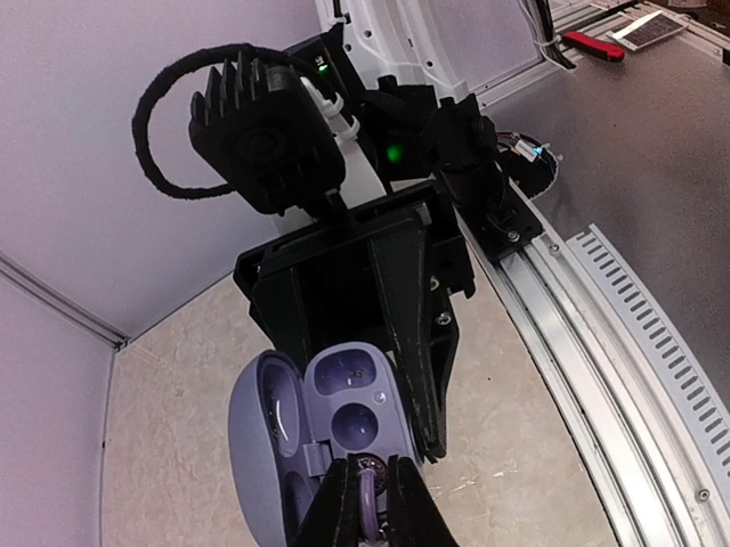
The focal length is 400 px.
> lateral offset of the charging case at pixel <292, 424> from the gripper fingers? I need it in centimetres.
2.2 centimetres left
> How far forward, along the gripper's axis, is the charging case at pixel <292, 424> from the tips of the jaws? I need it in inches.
About 0.6 inches
